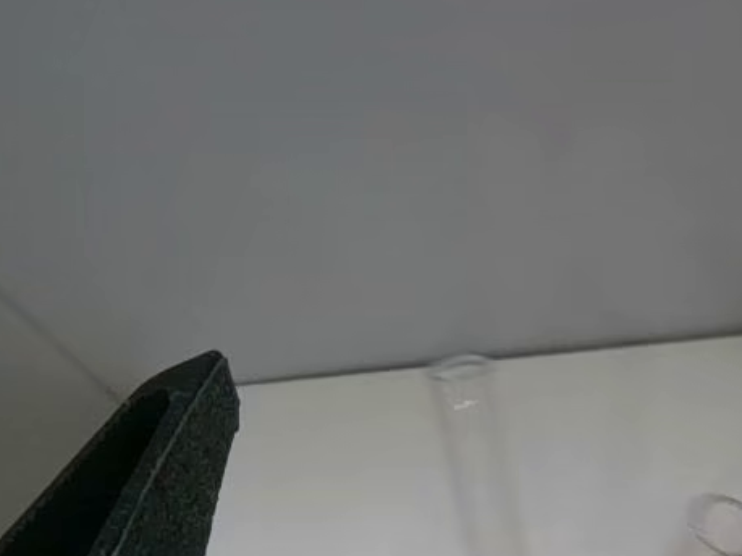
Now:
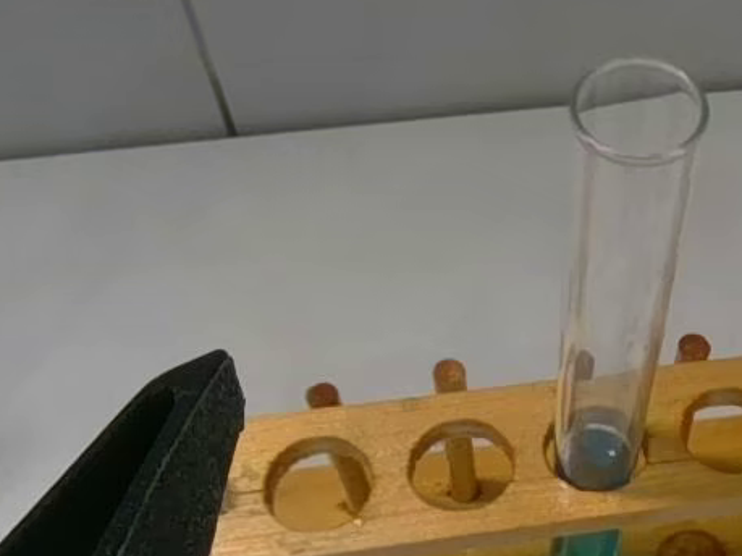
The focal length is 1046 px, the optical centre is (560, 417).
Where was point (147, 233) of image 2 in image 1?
out of view
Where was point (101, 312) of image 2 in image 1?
out of view
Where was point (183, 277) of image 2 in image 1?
out of view
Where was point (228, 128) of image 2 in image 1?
out of view
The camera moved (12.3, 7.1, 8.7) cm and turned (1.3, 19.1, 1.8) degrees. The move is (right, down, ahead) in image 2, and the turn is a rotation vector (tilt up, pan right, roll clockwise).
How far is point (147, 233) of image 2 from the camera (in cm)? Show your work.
Match in image 1: out of view, so can't triangulate
Depth by eye ≈ 37.5 cm
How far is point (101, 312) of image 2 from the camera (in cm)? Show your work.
Match in image 1: out of view, so can't triangulate
Depth by eye ≈ 35.6 cm
